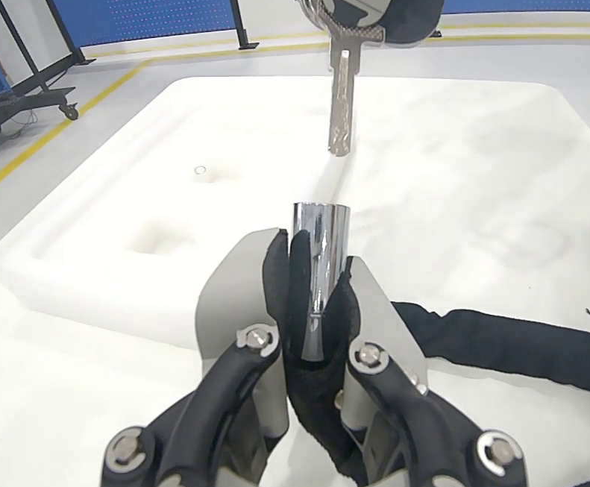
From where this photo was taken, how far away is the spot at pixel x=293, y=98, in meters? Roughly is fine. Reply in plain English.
In camera coordinates, the spot at pixel x=293, y=98 has a depth of 0.52 meters.
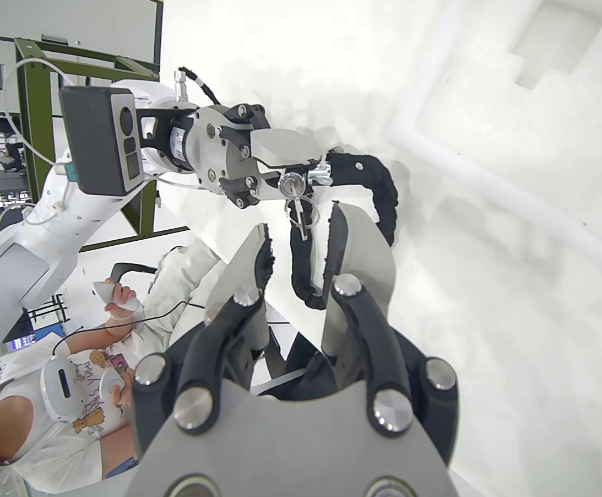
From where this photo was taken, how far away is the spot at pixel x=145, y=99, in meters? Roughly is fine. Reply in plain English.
In camera coordinates, the spot at pixel x=145, y=99 has a depth of 0.27 meters.
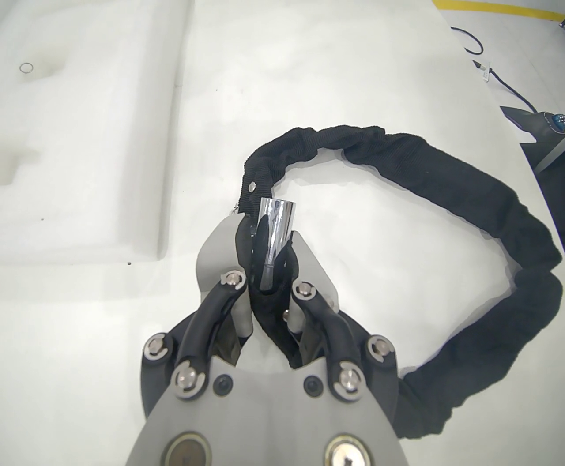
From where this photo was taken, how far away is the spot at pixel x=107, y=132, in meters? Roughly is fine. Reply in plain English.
In camera coordinates, the spot at pixel x=107, y=132 has a depth of 0.12 meters.
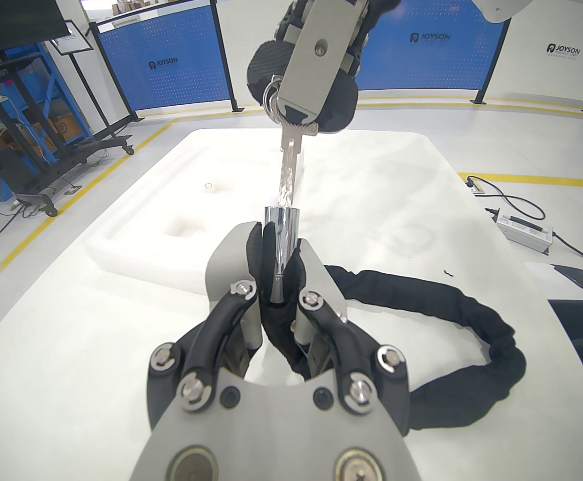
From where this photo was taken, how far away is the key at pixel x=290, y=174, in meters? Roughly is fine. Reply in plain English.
In camera coordinates, the key at pixel x=290, y=174 has a depth of 0.11 meters.
